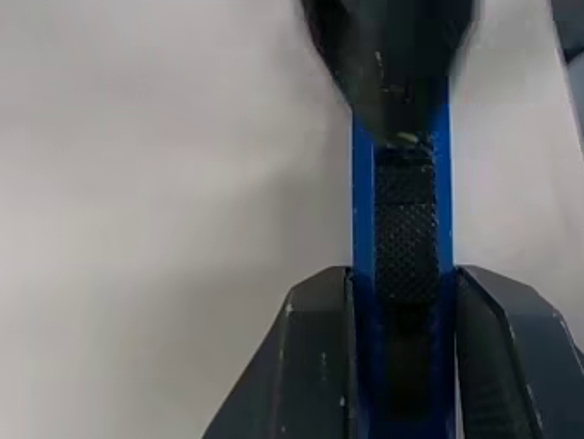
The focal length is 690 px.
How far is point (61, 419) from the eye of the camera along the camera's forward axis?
10.6cm

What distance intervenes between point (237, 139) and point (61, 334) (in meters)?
0.043

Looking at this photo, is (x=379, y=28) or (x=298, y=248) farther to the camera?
(x=298, y=248)

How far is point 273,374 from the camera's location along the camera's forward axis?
70mm

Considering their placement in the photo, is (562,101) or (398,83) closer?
(398,83)

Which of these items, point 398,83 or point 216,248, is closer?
point 398,83

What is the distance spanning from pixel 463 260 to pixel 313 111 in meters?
0.036

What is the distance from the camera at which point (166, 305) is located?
0.110m

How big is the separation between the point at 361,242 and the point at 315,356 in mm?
30

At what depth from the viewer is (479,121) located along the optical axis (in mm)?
119

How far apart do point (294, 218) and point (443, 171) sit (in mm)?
27

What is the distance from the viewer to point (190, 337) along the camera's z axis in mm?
107

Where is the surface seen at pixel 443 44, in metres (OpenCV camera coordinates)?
(0.017, -0.020, 0.078)

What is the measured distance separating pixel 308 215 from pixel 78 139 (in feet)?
0.141

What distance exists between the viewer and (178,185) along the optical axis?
118 millimetres

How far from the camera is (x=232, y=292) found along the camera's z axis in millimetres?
109

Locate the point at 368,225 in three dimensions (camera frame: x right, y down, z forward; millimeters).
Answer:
(11, 1, 98)

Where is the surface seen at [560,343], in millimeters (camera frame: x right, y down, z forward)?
(29, 13, 70)

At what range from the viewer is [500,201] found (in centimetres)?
11.3

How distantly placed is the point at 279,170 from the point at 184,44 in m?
0.031

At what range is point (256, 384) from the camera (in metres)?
0.070
